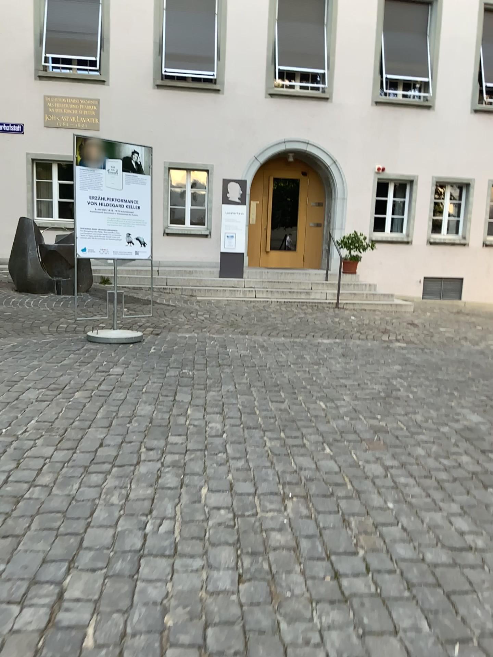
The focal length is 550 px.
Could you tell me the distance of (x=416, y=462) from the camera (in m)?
3.28

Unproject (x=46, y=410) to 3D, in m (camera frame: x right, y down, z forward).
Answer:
(-1.31, 0.59, 3.59)

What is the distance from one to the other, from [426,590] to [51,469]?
1.82 meters

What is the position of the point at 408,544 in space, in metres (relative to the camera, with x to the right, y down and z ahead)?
(0.70, 0.96, 2.35)

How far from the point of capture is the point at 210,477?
279cm

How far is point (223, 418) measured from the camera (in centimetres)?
372

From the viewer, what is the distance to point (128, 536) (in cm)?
219

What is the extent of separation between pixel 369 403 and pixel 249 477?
1.90 m

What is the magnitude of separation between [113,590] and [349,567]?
897mm

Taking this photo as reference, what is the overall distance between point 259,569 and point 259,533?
0.25 metres

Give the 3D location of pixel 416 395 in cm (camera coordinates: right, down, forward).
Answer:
(152, 66, 485)

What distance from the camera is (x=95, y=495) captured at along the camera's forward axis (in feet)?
8.23

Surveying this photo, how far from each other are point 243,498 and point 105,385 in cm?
198

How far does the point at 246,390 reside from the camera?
4438 millimetres

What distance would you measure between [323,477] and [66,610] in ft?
5.05

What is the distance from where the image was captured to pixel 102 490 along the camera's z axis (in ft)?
8.41

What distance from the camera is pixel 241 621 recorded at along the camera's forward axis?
1.78 metres

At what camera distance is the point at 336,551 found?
2225 mm
